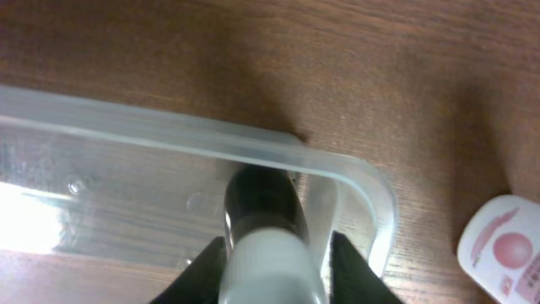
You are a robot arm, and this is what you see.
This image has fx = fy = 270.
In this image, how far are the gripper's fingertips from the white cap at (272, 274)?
roughly 2.3 centimetres

